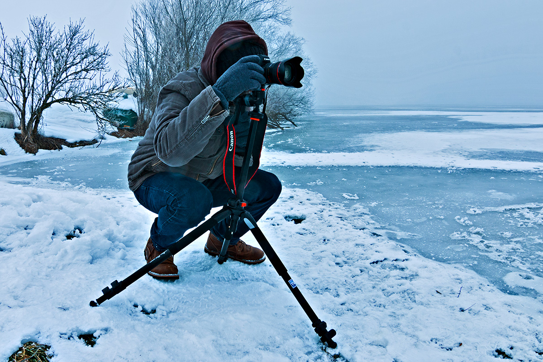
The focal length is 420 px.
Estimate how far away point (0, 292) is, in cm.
164.1
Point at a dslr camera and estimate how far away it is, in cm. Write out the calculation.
Pixel: (283, 71)
Opposite edges: (259, 63), (303, 76)
Apparent size = sqrt((303 - 259)^2 + (76 - 63)^2) = 46 px
Physical size: about 17.2 cm
Distance from the camera = focal length * physical size / apparent size = 420 * 17.2 / 46 = 157.0 cm
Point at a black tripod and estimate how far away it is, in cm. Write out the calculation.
Pixel: (235, 217)
Opposite edges: (225, 260), (257, 91)
Apparent size = sqrt((257 - 225)^2 + (260 - 91)^2) = 172 px
Physical size: about 67.3 cm
Distance from the camera = focal length * physical size / apparent size = 420 * 67.3 / 172 = 164.3 cm
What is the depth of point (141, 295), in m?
1.744
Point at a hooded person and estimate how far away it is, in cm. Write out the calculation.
Pixel: (202, 149)
Opposite edges: (173, 277), (228, 22)
Apparent size = sqrt((228 - 173)^2 + (277 - 22)^2) = 261 px
Physical size: about 111.5 cm
Distance from the camera = focal length * physical size / apparent size = 420 * 111.5 / 261 = 179.4 cm
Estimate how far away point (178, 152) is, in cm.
164.8
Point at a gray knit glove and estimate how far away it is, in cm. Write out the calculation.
Pixel: (239, 79)
Opposite edges: (218, 96), (259, 60)
Apparent size = sqrt((259 - 218)^2 + (96 - 60)^2) = 55 px
Physical size: about 20.1 cm
Distance from the camera = focal length * physical size / apparent size = 420 * 20.1 / 55 = 153.5 cm
